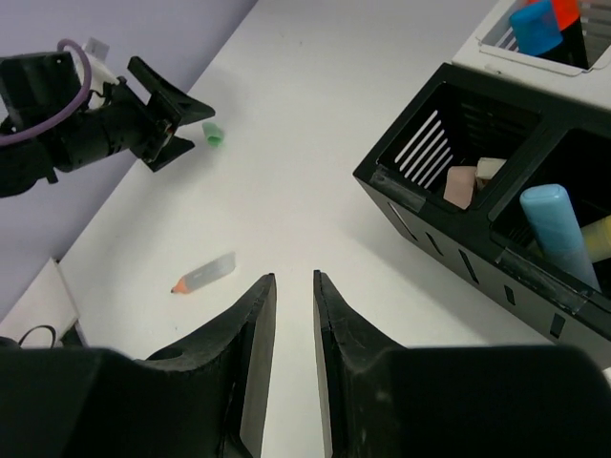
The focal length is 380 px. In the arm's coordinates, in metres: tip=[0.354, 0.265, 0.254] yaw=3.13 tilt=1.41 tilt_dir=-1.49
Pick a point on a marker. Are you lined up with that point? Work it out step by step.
Marker: at (546, 204)
Where the gripper would land if lowered straight down: (424, 365)
Offset right in the picture ≈ 0.105 m
Offset up in the picture ≈ 0.054 m
Picture right, in the arm's axes = (cos(yaw), sin(yaw)) = (cos(3.13), sin(3.13)) = (-1.000, 0.012)
Picture up, in the arm's axes = (-sin(yaw), cos(yaw)) = (-0.012, -1.000)
Move = offset right · picture right + offset up · picture up = 0.105 · (-1.000, 0.012) + 0.054 · (-0.012, -1.000) = (-0.106, -0.053) m
New position = tip + move = (0.354, 0.265) + (-0.106, -0.053) = (0.248, 0.212) m
Length of the move = √((-0.106)² + (-0.053)²) = 0.119 m
Lined up (within 0.02 m)? 0.119 ≥ 0.02, so no
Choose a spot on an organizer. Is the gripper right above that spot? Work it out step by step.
Organizer: at (470, 114)
Where the gripper would land if lowered straight down: (424, 365)
Offset right in the picture ≈ 0.083 m
Offset up in the picture ≈ 0.152 m
Picture right, in the arm's axes = (cos(yaw), sin(yaw)) = (cos(3.13), sin(3.13)) = (-1.000, 0.012)
Picture up, in the arm's axes = (-sin(yaw), cos(yaw)) = (-0.012, -1.000)
Move = offset right · picture right + offset up · picture up = 0.083 · (-1.000, 0.012) + 0.152 · (-0.012, -1.000) = (-0.085, -0.151) m
New position = tip + move = (0.354, 0.265) + (-0.085, -0.151) = (0.269, 0.114) m
Length of the move = √((-0.085)² + (-0.151)²) = 0.173 m
Lined up (within 0.02 m)? 0.173 ≥ 0.02, so no
